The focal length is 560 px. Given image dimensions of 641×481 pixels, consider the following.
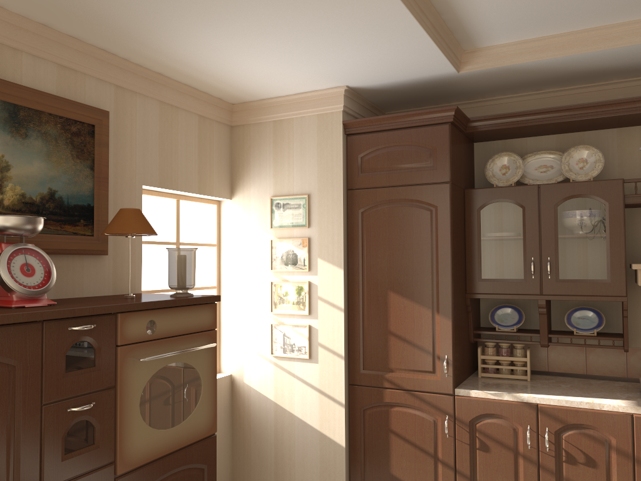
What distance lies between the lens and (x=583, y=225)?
2.91m

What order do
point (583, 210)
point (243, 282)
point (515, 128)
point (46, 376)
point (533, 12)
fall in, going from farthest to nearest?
1. point (243, 282)
2. point (515, 128)
3. point (583, 210)
4. point (533, 12)
5. point (46, 376)

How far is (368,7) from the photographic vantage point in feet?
7.19

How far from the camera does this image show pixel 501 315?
3252mm

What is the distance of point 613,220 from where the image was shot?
9.32ft

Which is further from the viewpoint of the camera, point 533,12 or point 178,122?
point 178,122

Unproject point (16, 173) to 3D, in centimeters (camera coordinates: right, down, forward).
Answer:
(-122, -27, 223)

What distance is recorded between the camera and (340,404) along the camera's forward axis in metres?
3.14

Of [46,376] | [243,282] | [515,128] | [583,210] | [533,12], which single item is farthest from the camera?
[243,282]

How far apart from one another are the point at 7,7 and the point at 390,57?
1661 mm

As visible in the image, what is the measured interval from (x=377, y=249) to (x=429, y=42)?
1.13 meters

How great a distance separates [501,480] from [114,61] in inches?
110

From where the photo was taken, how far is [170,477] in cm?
232

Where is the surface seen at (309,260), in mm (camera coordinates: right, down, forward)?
(-64, 116, 3267)

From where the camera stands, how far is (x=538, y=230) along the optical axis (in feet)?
9.86

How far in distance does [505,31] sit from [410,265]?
1.26m

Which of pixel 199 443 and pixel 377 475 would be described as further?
pixel 377 475

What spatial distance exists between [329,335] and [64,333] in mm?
1621

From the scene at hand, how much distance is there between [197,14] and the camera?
7.35ft

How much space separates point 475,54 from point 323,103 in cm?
87

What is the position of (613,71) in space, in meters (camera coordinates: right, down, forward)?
(1.55, -0.90, 2.95)

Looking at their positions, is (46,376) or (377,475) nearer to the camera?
(46,376)

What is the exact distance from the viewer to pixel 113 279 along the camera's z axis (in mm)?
2677
